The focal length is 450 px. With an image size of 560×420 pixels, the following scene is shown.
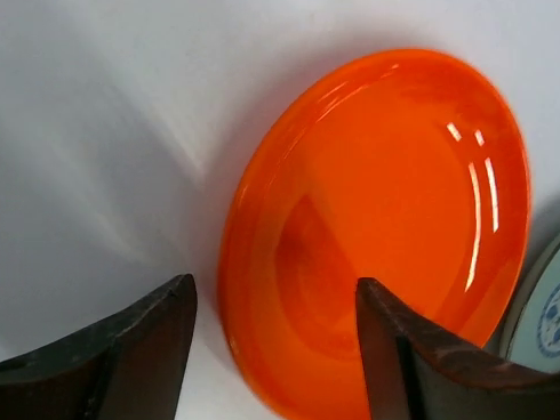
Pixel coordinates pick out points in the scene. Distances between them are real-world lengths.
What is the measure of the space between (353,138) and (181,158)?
63 mm

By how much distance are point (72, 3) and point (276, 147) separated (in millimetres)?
69

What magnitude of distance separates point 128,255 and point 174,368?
0.04 meters

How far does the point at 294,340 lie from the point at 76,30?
0.12 meters

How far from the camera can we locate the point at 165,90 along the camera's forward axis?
13.7 centimetres

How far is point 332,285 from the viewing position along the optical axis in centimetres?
17.6

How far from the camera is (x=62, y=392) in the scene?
6.5cm

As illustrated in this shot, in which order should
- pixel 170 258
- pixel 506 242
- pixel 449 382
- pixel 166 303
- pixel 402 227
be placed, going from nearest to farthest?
pixel 449 382, pixel 166 303, pixel 170 258, pixel 402 227, pixel 506 242

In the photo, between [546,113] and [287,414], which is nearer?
[287,414]

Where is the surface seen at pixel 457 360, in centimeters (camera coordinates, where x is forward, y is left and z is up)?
(7.6, -3.1, -2.6)

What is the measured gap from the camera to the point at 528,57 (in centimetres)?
20.9

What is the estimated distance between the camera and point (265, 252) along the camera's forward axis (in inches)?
6.21

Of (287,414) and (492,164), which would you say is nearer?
(287,414)

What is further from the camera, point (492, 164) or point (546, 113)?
point (546, 113)

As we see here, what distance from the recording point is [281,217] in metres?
0.16

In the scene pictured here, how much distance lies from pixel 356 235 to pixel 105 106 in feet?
0.33

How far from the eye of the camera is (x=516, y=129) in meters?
0.19

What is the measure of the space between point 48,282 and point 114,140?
0.05 metres

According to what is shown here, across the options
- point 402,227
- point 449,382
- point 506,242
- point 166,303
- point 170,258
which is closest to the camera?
point 449,382

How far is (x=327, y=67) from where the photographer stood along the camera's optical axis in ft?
0.53

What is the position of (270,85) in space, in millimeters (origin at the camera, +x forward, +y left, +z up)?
(152, 3, 41)

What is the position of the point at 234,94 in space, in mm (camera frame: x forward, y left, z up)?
(147, 14, 37)

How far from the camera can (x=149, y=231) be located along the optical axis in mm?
142
